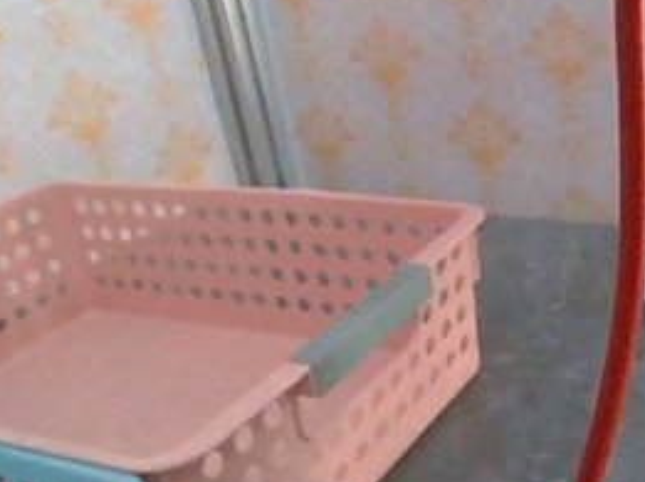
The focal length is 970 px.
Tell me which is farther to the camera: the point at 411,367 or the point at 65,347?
the point at 65,347

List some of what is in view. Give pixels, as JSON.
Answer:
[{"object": "red cable", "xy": [633, 132]}]

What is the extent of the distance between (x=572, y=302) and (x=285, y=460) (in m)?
0.227

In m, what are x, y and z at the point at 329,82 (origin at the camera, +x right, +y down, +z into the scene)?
(0.008, -0.121, 0.761)

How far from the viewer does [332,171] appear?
0.798 meters

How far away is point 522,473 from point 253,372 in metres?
0.167

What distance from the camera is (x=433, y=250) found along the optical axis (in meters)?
0.395

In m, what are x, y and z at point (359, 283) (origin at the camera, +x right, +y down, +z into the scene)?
(0.020, 0.021, 0.489)

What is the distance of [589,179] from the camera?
2.168 ft

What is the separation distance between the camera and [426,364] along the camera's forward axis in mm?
413

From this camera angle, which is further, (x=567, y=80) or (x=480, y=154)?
(x=480, y=154)

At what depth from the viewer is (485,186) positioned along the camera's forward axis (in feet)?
2.349

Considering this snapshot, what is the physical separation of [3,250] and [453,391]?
0.277m

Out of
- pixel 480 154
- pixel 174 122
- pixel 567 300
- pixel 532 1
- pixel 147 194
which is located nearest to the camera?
pixel 567 300

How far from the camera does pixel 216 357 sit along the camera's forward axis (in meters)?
0.523

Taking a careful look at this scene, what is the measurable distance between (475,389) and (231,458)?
16.7 centimetres

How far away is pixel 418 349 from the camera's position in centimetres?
40.4

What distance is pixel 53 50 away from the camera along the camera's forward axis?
67.7cm
